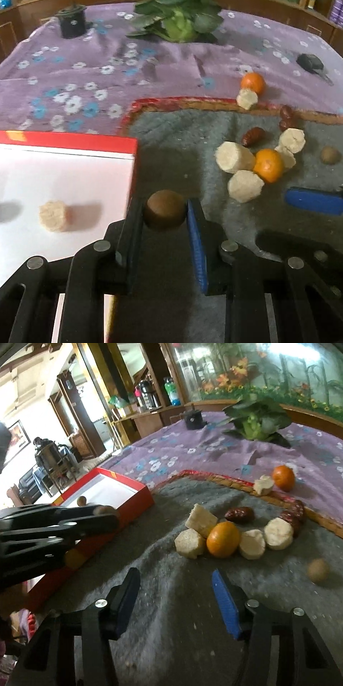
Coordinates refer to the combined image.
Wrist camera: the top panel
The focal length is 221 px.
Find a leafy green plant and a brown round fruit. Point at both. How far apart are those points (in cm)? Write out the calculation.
Leafy green plant: at (177, 15), depth ~ 32.7 cm
Brown round fruit: at (165, 210), depth ~ 11.0 cm
Offset across the image ~ 26.5 cm
Depth offset = 32.7 - 11.0 = 21.7 cm
Total distance = sqrt(offset across the image**2 + depth offset**2) = sqrt(26.5**2 + 21.7**2) = 34.3 cm
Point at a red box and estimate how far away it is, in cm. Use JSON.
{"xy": [135, 166], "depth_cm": 17.1}
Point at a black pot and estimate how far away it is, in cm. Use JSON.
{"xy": [72, 22], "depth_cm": 37.1}
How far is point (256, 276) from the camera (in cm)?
6.1
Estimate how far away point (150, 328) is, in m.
0.116
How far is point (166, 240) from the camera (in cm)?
15.9
